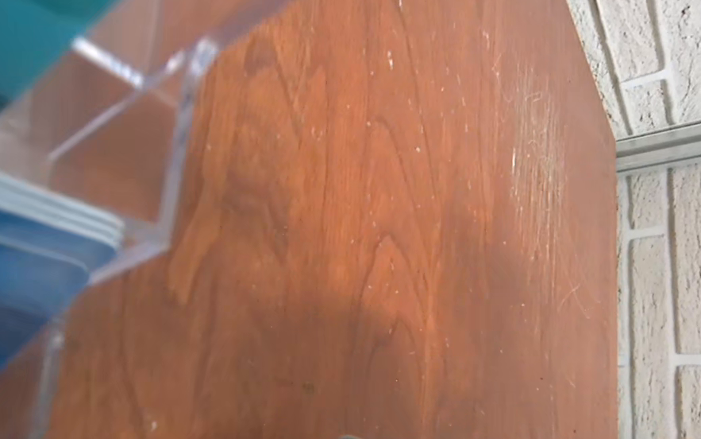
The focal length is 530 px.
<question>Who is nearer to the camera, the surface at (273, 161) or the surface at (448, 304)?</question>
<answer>The surface at (273, 161).</answer>
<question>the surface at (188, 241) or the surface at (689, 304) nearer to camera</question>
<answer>The surface at (188, 241).</answer>
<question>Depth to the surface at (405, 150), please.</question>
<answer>223 mm.</answer>
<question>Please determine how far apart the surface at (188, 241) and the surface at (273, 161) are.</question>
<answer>38 mm.</answer>
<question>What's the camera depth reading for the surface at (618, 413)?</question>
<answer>586 mm.</answer>
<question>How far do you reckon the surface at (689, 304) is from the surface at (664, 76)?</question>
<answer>235 mm.</answer>
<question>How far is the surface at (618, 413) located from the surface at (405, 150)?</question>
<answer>521 mm.</answer>
